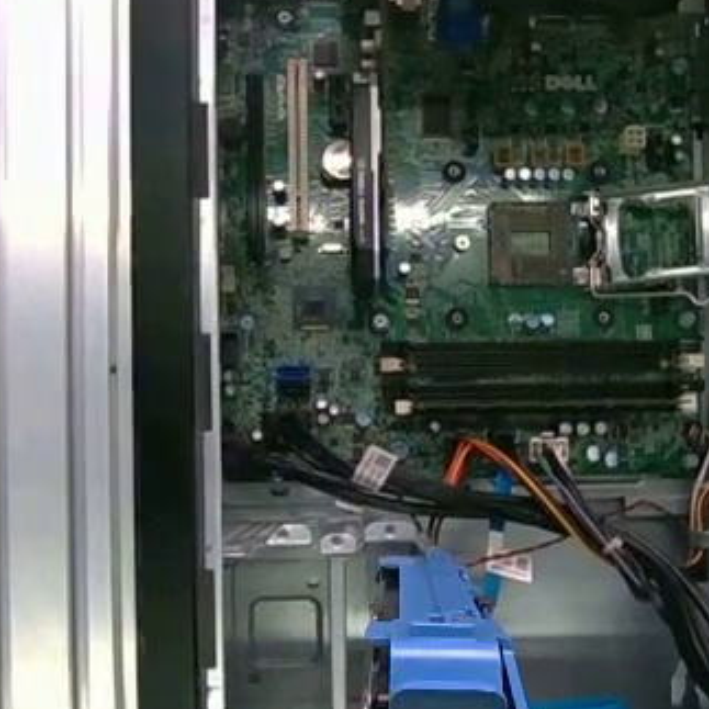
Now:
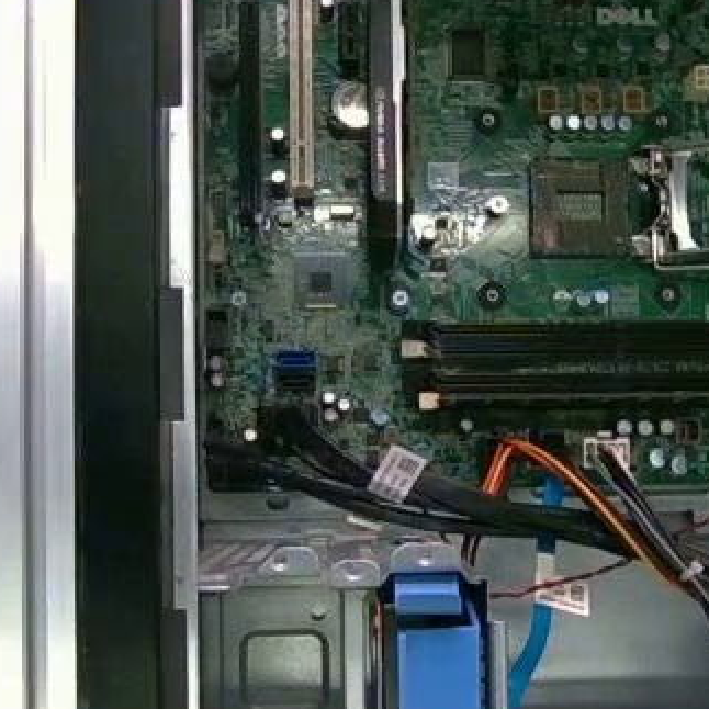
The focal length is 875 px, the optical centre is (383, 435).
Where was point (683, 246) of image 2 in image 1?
[616, 278]
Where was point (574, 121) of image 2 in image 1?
[525, 173]
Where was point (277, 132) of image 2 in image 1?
[278, 184]
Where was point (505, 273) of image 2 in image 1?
[468, 300]
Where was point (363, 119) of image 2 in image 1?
[348, 173]
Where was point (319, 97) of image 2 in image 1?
[312, 153]
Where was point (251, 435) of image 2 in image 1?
[257, 435]
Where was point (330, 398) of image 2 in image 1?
[322, 404]
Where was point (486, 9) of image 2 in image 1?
[452, 78]
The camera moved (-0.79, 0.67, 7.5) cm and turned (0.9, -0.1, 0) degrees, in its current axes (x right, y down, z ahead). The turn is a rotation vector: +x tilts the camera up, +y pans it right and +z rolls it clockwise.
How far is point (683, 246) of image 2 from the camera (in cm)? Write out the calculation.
Match in image 1: (616, 278)
Lens distortion: small
With the camera's turn undone = (616, 278) rotated by (-0.9, 0.1, 0) degrees = (617, 292)
Shift in x = 617 − 683 = -66 px
Pixels from centre = 617 − 383 = 234 px
Depth = (focal length × move right − pixels from centre × move ahead) / shift = (875 × (-0.79) − 234 × 7.5) / (-66) = (-691.25 − 1755) / (-66) = -2446.25 / (-66) = 37.1 cm
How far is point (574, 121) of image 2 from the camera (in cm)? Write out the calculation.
Match in image 1: (525, 173)
Lens distortion: small
With the camera's turn undone = (525, 173) rotated by (-0.9, 0.1, 0) degrees = (526, 188)
Shift in y = 188 − 121 = 67 px
Pixels from centre = 188 − 435 = -247 px
Depth = (focal length × move down − pixels from centre × move ahead) / shift = (875 × 0.67 − (-247) × 7.5) / 67 = (586.25 − (-1852.5)) / 67 = 2438.75 / 67 = 36.4 cm
